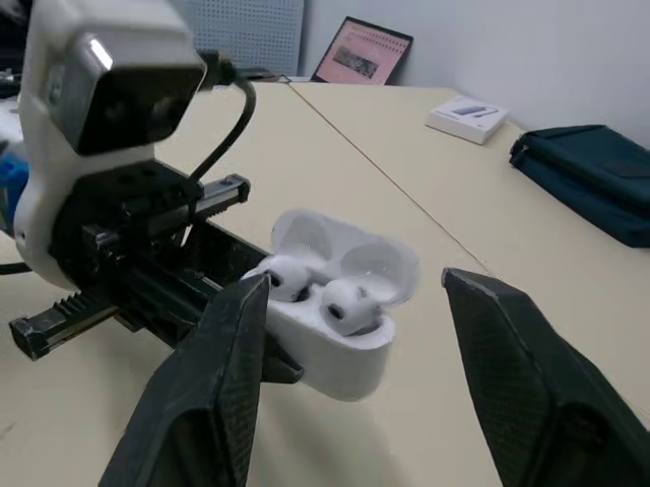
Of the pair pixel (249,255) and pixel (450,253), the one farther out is pixel (450,253).
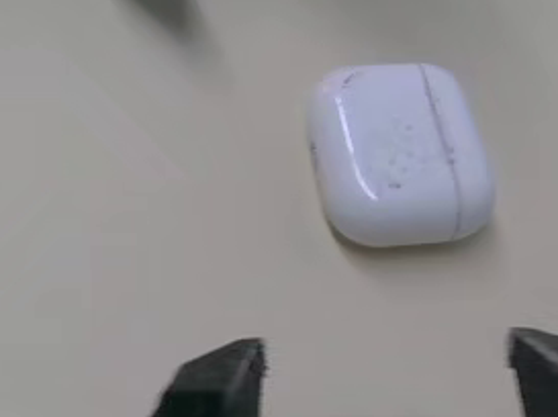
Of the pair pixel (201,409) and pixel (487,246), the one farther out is pixel (487,246).
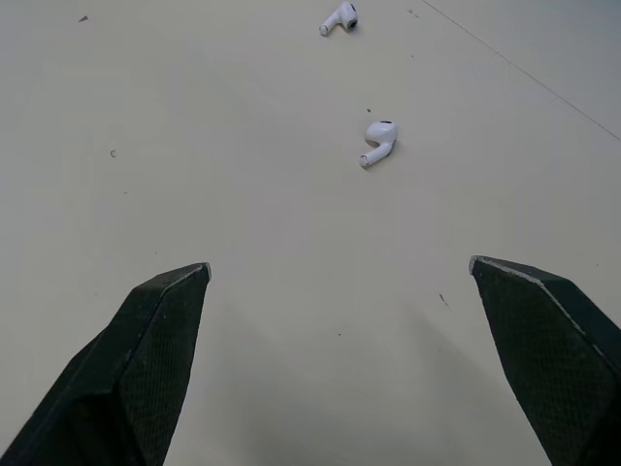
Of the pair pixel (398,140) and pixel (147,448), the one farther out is pixel (398,140).
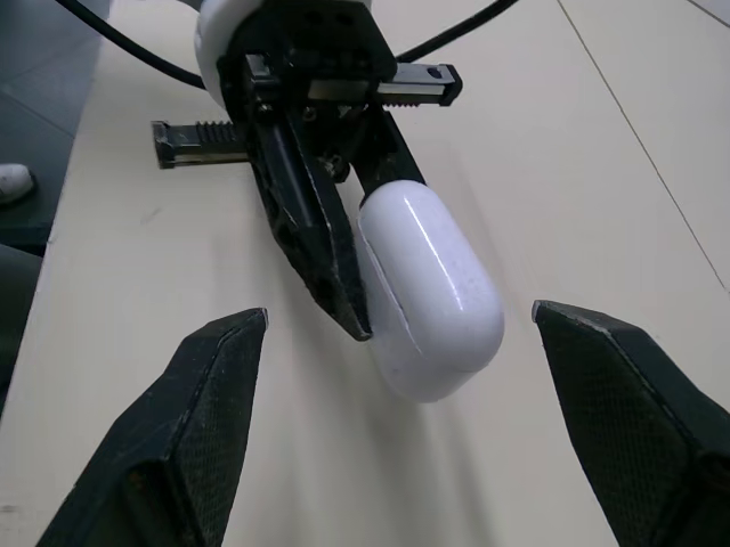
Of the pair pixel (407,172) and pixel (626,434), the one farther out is pixel (407,172).
